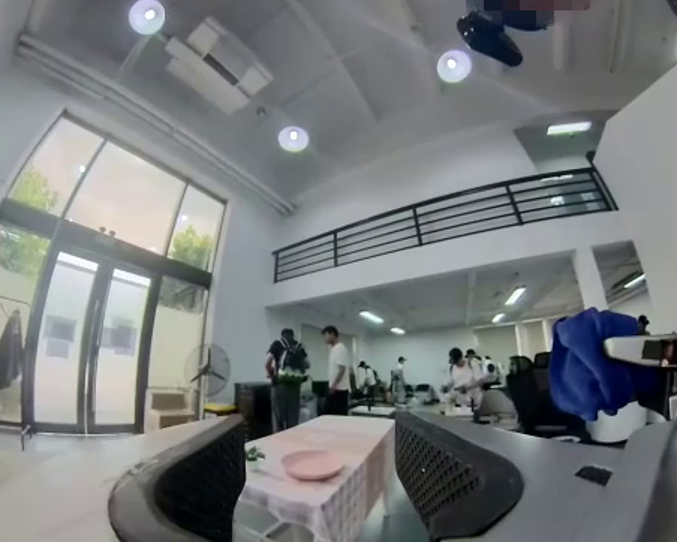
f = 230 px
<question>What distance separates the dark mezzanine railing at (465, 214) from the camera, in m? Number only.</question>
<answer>3.365</answer>
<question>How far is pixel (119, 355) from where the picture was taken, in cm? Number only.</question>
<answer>221.2</answer>
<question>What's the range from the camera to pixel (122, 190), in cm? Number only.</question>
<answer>273.1</answer>
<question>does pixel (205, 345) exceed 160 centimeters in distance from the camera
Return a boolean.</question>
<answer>true</answer>
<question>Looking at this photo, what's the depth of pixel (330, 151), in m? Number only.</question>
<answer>5.255</answer>
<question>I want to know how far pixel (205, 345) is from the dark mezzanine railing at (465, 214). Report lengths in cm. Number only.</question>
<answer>454.6</answer>
